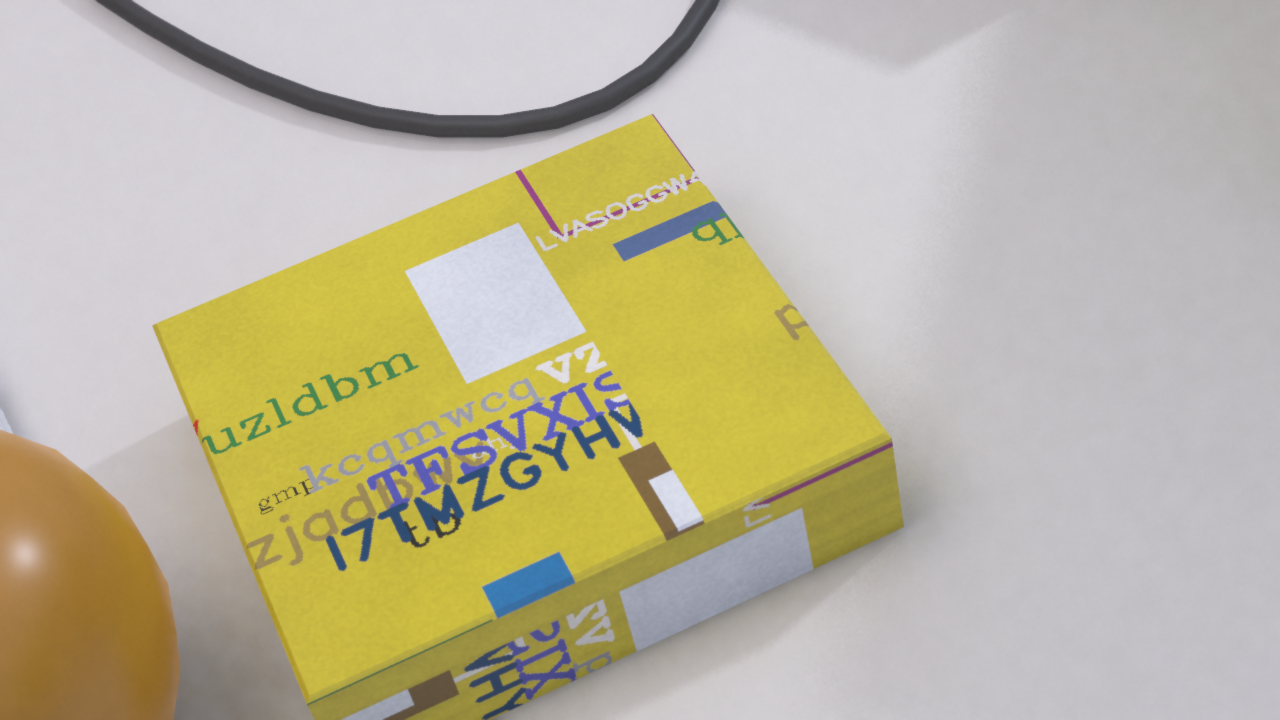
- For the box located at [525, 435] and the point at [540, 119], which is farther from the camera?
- the point at [540, 119]
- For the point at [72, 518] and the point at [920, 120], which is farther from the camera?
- the point at [920, 120]
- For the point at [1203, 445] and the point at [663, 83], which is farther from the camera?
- the point at [663, 83]
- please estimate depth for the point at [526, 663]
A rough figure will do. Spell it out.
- thirty-two centimetres
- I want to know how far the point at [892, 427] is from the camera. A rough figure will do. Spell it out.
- thirty-five centimetres
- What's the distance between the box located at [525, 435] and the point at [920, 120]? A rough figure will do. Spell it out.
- eleven centimetres
